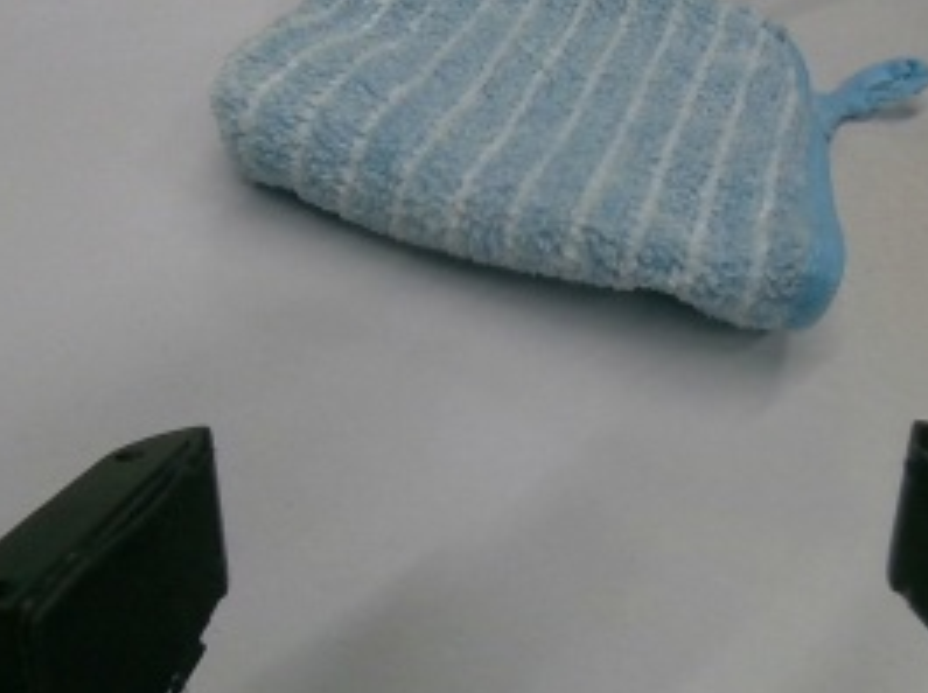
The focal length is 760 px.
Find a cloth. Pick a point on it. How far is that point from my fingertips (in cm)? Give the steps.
Where the fingertips would meet: pixel (541, 463), depth ≈ 11.4 cm
Cloth: pixel (541, 141), depth ≈ 19.3 cm
Ahead = object depth - fingertip depth = 19.3 - 11.4 = 7.9 cm
Right of the fingertips ≈ 0.7 cm
Down from the fingertips ≈ -7.7 cm
Straight-line distance = sqrt(ahead^2 + right^2 + down^2) = sqrt(7.9^2 + 0.7^2 + (-7.7)^2) = 11.1 cm
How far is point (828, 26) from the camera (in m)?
0.30
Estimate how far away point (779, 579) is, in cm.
15.4
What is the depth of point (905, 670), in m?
0.15
